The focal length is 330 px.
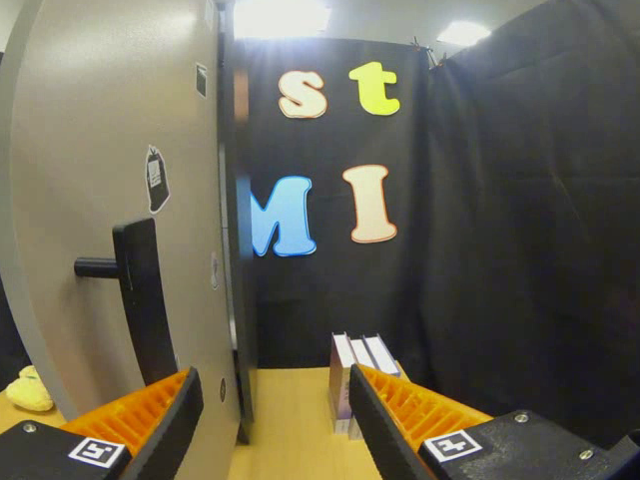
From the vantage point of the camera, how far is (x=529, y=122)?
0.724 metres

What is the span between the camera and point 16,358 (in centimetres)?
72.7

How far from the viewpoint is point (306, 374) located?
851 millimetres

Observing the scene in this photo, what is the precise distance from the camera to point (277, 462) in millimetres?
494

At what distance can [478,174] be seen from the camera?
0.937 m

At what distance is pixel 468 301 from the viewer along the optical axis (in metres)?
0.963

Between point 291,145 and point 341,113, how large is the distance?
0.759ft

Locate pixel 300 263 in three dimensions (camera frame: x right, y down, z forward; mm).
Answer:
(-64, 90, 1063)

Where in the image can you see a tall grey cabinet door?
[100, 190]

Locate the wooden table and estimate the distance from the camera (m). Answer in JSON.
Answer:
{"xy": [289, 478], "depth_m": 0.448}

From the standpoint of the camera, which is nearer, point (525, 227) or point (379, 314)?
point (525, 227)

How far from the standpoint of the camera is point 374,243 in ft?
3.609

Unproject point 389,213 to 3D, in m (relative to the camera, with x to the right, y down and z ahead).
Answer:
(0.242, -0.104, 1.105)

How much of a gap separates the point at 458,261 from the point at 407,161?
43.7cm

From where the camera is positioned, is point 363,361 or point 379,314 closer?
point 363,361

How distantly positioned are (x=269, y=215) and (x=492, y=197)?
709mm

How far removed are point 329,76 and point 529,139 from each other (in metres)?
0.731

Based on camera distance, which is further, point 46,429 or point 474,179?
point 474,179

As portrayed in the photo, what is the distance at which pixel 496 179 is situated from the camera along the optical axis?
87.2 centimetres
